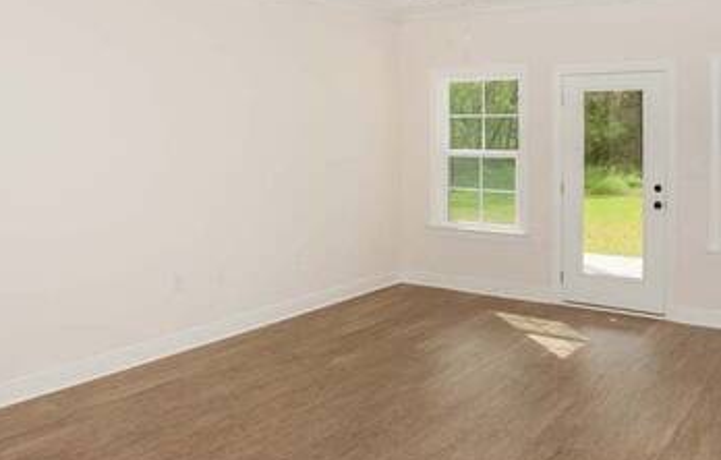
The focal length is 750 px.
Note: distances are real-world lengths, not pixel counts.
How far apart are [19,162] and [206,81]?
1.46 metres

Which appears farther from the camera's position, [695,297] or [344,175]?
[344,175]

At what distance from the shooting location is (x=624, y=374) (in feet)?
14.9

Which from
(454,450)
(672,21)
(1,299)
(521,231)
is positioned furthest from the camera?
(521,231)

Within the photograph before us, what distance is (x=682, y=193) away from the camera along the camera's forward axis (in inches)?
221

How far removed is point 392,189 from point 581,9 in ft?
7.97

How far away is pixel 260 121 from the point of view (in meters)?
5.93

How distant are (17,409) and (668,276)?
4.55 meters

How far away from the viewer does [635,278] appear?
5.96m

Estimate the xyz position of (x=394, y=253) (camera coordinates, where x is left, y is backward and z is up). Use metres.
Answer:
(-0.35, -7.38, -0.23)

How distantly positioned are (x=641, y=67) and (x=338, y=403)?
3.53 m

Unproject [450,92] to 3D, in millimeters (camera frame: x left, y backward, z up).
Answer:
(-865, -7067, 1303)

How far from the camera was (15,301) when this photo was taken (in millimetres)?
4519

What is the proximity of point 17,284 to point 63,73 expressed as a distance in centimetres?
126

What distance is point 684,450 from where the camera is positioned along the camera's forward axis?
136 inches

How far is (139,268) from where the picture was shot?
5164mm

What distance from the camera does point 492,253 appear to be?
681 cm

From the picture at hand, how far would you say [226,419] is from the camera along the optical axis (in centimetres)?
410

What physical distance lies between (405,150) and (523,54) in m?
1.52

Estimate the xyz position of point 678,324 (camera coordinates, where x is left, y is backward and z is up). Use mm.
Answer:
(-2465, -5627, -730)

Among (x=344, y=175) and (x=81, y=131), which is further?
(x=344, y=175)

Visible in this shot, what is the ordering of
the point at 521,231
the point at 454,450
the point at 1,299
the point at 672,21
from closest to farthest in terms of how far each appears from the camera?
the point at 454,450 → the point at 1,299 → the point at 672,21 → the point at 521,231

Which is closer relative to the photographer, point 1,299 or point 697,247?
point 1,299
